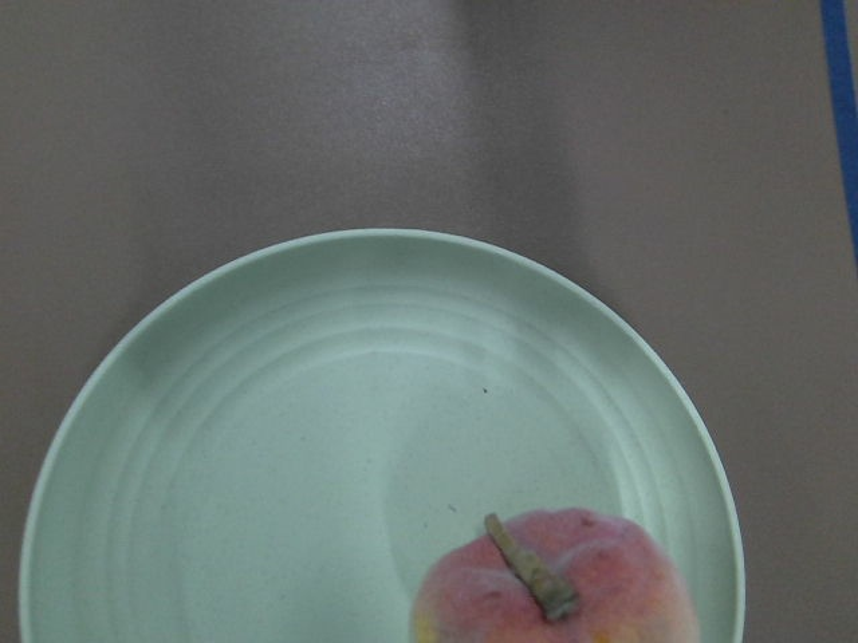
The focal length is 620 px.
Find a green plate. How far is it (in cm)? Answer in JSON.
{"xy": [317, 421], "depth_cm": 21.7}
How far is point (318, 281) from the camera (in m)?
0.21
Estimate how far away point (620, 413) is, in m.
0.21
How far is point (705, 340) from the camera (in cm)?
23.1
